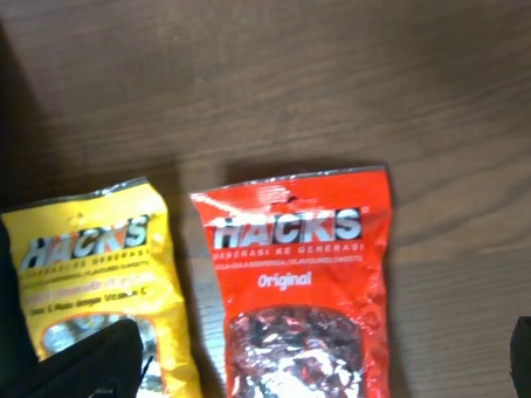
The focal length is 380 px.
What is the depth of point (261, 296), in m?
0.212
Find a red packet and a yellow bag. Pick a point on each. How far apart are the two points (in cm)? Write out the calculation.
Red packet: at (296, 227), depth ≈ 21.8 cm
Yellow bag: at (91, 244), depth ≈ 23.5 cm
Difference across the image ≈ 12.9 cm
Depth difference = 23.5 - 21.8 = 1.7 cm
Straight-line distance = sqrt(difference across the image^2 + depth difference^2) = sqrt(12.9^2 + 1.7^2) = 13.0 cm
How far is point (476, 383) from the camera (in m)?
0.228
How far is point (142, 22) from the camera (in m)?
0.248
